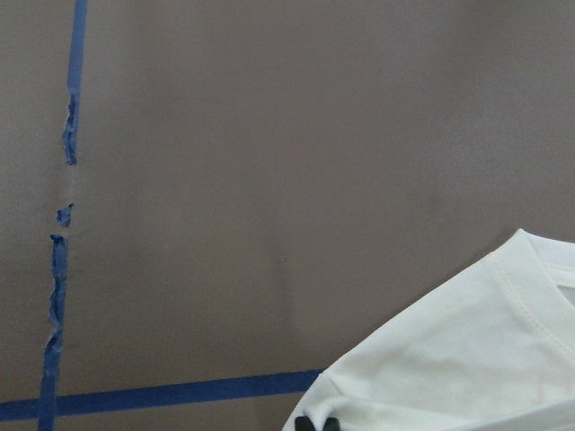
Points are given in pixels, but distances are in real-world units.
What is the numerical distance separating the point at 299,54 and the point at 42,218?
19.8 cm

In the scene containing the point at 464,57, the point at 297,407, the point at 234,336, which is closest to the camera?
the point at 297,407

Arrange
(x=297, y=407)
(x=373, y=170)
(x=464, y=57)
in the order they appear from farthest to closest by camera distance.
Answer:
(x=464, y=57), (x=373, y=170), (x=297, y=407)

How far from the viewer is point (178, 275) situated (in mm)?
242

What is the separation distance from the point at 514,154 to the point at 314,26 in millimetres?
157

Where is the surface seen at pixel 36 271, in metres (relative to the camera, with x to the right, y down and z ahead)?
(-0.151, 0.032, 0.250)

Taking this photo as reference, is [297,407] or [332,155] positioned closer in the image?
[297,407]

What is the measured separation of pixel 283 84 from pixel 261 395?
19.1cm

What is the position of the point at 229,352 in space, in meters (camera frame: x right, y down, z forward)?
(-0.032, 0.073, 0.225)

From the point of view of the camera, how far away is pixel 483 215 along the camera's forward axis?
0.237m

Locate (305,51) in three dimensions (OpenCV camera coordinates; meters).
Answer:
(0.012, -0.114, 0.286)

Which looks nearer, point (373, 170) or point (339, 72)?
point (373, 170)

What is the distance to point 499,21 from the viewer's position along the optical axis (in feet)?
0.921

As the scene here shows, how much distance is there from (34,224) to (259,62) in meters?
0.179

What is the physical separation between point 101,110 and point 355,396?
9.42 inches

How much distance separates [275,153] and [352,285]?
94 mm

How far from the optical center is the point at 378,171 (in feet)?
0.827

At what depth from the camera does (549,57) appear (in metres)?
0.268

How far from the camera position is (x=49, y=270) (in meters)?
0.249

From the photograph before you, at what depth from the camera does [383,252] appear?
0.775 feet

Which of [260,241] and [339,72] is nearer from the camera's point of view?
[260,241]

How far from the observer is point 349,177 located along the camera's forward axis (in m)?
0.253

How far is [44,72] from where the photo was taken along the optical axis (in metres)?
0.298
